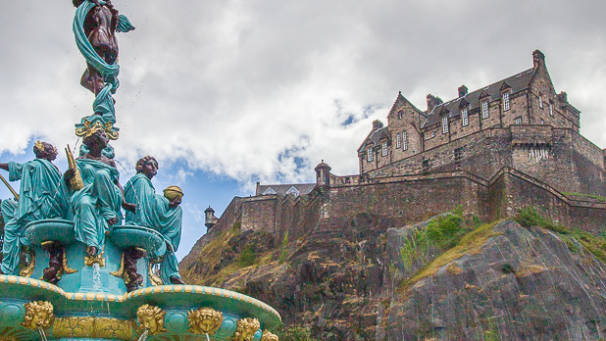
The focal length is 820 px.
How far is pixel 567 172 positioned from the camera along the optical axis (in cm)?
6639

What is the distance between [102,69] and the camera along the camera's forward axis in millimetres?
10647

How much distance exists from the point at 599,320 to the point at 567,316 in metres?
1.71

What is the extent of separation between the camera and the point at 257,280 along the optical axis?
5554 centimetres

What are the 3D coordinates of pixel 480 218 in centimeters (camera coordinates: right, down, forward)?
(1245, 335, 5826)

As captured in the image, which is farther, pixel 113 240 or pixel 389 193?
pixel 389 193

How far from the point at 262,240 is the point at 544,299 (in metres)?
24.9

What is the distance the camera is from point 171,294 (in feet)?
24.9

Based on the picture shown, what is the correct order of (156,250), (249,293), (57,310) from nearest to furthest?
(57,310), (156,250), (249,293)

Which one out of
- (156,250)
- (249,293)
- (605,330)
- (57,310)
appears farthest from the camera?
(249,293)

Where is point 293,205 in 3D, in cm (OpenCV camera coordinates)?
(-75, 276, 6490)

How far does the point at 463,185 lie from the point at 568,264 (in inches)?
428

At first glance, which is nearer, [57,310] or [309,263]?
[57,310]

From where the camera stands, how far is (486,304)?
156ft

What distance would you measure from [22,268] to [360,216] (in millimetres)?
49840

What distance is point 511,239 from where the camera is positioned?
5219cm

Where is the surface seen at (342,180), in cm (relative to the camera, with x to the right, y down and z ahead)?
(301, 79, 6272)

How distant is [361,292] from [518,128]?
23109 millimetres

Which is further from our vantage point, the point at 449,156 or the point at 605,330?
the point at 449,156

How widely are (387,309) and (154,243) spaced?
142 ft

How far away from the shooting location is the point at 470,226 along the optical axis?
56.9 m

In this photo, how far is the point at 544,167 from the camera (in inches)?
2615

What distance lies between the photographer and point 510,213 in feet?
183
